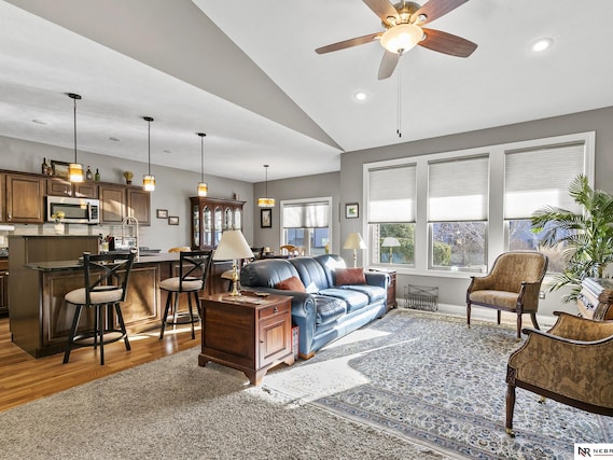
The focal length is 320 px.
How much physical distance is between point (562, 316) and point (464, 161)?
3164 mm

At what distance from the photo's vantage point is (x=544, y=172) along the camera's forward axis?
4.48 meters

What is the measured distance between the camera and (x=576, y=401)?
183cm

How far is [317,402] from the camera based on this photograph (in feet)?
7.73

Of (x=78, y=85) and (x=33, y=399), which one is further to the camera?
(x=78, y=85)

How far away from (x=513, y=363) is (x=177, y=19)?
3.96m

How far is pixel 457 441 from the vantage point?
1.96 m

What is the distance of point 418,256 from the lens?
17.7 feet

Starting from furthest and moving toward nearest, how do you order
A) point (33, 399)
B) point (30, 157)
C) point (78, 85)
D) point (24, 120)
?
point (30, 157)
point (24, 120)
point (78, 85)
point (33, 399)

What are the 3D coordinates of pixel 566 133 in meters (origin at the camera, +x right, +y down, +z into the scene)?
(3.40, -1.27, 4.32)

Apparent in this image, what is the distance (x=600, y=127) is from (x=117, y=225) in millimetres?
7748

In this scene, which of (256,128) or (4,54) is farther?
(256,128)

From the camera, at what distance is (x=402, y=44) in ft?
7.75

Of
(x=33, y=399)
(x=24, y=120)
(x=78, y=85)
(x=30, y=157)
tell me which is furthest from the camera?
(x=30, y=157)

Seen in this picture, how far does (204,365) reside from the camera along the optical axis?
2.91m

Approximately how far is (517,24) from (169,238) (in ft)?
22.2

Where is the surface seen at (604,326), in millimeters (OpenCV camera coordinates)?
(2014, 657, 2236)

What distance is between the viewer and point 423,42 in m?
2.58

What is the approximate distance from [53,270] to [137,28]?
7.69 ft

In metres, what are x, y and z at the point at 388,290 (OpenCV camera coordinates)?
(1.27, 0.94, 5.01)

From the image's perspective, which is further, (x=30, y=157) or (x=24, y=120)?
(x=30, y=157)

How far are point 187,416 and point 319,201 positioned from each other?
21.0ft

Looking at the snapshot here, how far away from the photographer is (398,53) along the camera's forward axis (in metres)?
2.56
